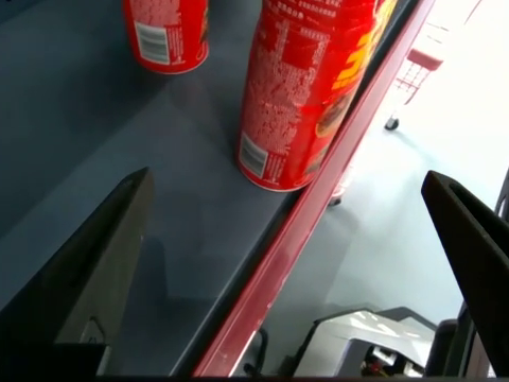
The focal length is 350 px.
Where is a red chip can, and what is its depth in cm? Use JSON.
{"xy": [167, 22], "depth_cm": 24.5}
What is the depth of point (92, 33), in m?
0.31
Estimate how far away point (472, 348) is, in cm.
36.0
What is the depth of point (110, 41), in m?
0.31
